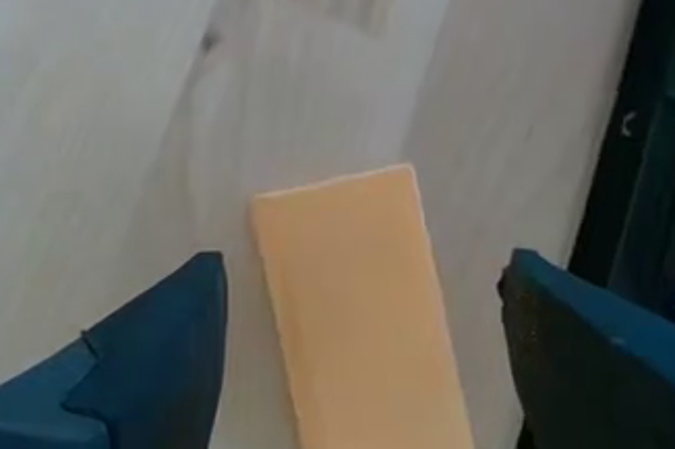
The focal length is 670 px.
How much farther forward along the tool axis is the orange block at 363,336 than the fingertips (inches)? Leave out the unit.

0.5

